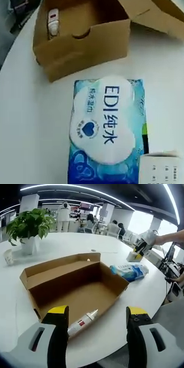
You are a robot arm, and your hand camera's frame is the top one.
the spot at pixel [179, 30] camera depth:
25.7 cm
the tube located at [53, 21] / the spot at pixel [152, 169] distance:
39.6 cm
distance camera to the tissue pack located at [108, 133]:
16.6 cm
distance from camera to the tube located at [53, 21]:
37.2 cm
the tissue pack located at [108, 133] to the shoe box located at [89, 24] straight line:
30.4 cm
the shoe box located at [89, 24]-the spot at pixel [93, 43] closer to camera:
the spot at pixel [93, 43]
